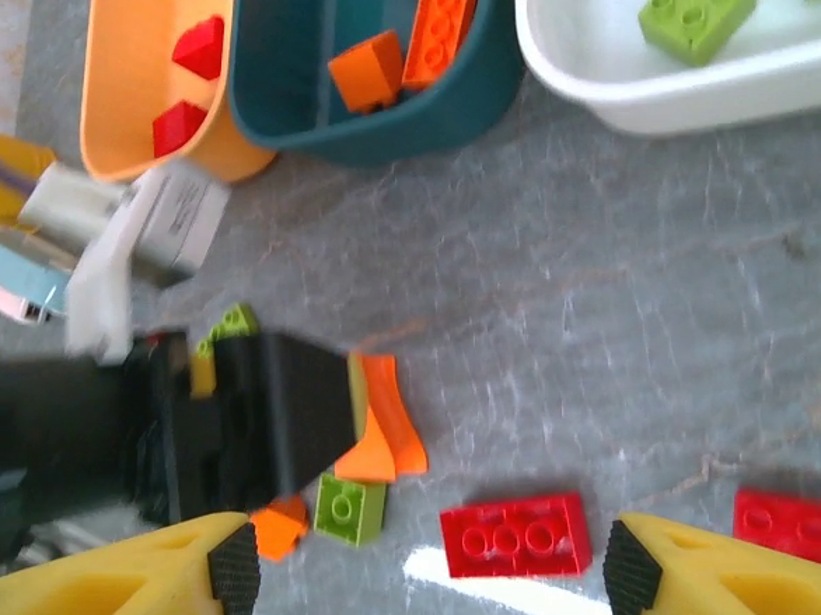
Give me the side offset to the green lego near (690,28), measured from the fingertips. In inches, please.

right: 4.1 in

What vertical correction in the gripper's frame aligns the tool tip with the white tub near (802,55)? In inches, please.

up: 3.0 in

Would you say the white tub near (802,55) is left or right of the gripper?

right

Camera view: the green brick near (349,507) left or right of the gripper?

left

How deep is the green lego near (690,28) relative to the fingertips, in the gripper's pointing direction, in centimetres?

approximately 18.0 cm

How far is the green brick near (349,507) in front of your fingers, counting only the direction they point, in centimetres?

approximately 15.1 cm

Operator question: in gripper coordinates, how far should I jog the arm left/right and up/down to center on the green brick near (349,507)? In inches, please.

left: 1.7 in, down: 5.4 in

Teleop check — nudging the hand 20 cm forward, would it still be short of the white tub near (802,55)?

nope

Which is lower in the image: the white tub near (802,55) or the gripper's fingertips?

the gripper's fingertips

